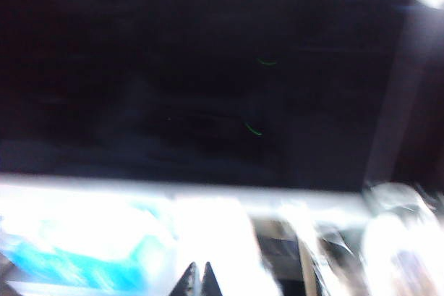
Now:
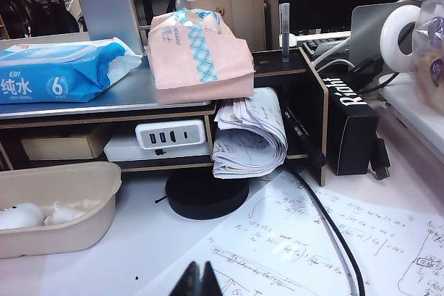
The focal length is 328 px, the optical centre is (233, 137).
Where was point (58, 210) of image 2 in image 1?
out of view
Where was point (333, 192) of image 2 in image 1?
out of view
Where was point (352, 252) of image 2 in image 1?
out of view
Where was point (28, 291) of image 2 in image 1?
out of view
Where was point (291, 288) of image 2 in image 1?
out of view
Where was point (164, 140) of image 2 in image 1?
out of view
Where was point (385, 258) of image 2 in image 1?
out of view
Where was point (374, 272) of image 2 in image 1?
out of view
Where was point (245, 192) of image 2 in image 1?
out of view
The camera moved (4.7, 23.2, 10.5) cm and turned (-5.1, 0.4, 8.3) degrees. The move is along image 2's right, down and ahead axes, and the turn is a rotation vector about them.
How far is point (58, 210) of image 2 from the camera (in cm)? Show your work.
Same point in image 1: out of view, so can't triangulate
Depth by eye ≈ 38.4 cm
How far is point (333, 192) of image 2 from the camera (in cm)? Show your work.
Same point in image 1: out of view, so can't triangulate
Depth by eye ≈ 38.3 cm
